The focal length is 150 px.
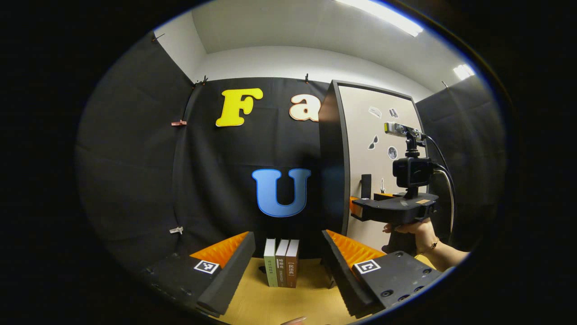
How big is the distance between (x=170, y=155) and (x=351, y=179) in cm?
91.7

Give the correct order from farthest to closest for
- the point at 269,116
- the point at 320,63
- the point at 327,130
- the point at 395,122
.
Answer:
the point at 320,63 → the point at 269,116 → the point at 327,130 → the point at 395,122

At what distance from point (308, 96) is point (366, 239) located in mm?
964

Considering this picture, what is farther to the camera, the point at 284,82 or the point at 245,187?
the point at 284,82

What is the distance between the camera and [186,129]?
71.2cm

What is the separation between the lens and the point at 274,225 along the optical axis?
74.7 centimetres

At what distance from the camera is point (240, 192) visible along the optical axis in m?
0.742

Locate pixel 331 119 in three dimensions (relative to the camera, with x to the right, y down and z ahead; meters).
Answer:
(0.172, -0.197, 0.512)

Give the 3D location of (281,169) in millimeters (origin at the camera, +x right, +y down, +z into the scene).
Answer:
(-30, 34, 790)

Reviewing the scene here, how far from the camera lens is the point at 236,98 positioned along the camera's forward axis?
0.803 metres

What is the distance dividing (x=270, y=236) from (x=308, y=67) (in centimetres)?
147.2

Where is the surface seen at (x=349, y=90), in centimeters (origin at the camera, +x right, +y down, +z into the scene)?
(22.1, -29.8, 41.1)

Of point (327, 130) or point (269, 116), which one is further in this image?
point (269, 116)

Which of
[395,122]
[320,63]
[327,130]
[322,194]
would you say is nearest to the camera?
[395,122]

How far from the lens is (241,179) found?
29.58 inches

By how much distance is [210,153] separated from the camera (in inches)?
28.91

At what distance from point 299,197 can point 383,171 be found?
49.7 centimetres

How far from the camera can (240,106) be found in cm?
79.8

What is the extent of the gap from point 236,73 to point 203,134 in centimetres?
63.7

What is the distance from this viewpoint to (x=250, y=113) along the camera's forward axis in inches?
31.83

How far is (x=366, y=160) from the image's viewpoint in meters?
0.392

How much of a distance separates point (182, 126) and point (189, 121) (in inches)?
2.26
